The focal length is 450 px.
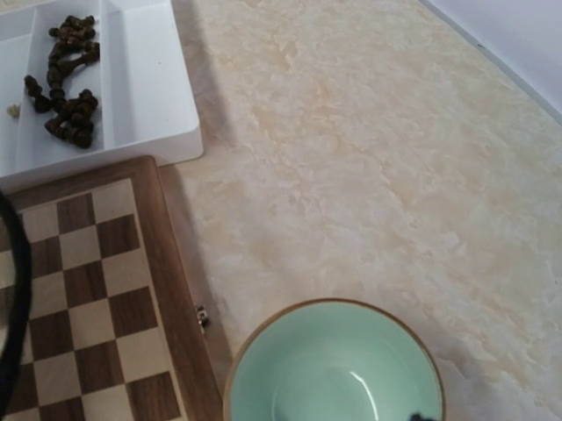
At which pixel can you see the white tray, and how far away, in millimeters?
(140, 88), 435 millimeters

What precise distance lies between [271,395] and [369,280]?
11.9 cm

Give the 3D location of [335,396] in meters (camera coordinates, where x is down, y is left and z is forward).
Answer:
(0.114, -0.036, 0.262)

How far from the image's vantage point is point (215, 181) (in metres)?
0.376

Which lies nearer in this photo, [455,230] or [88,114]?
[455,230]

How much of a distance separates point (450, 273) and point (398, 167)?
0.105m

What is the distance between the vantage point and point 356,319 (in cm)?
25.7

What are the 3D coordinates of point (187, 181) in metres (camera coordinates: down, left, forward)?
(-0.025, 0.076, 0.376)

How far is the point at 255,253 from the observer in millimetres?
341

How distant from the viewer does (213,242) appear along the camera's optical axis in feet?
1.135

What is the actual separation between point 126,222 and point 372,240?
0.190 m

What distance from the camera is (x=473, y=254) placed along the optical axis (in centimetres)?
34.2

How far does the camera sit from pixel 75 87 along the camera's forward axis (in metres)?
0.437

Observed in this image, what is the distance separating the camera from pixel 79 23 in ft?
1.563

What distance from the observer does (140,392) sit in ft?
0.860

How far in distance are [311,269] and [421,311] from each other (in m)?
0.088

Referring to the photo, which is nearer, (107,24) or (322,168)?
(322,168)

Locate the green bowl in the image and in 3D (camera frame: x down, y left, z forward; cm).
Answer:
(334, 368), at (9.8, -3.6, 26.8)

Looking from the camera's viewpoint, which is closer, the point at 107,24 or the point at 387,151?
the point at 387,151
